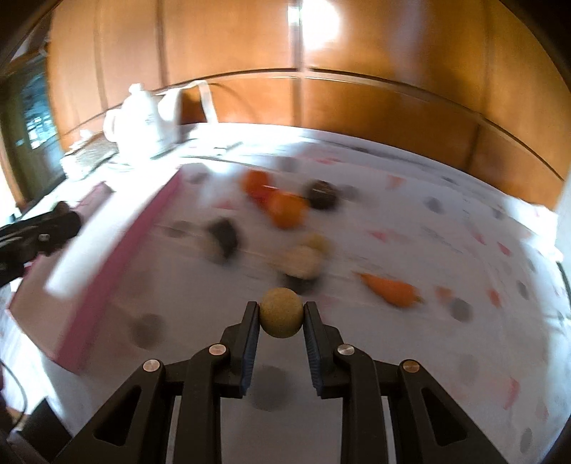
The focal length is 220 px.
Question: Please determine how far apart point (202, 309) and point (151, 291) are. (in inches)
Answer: It comes to 2.1 in.

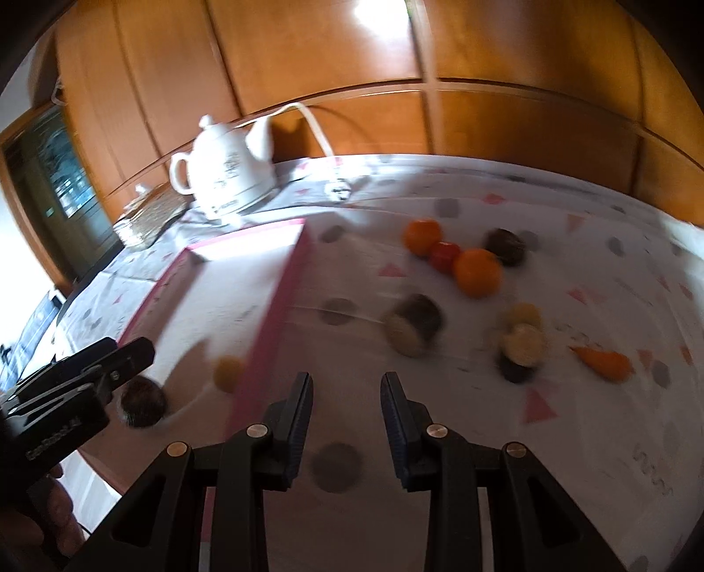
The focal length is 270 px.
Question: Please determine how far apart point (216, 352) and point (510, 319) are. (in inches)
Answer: It comes to 9.3 in.

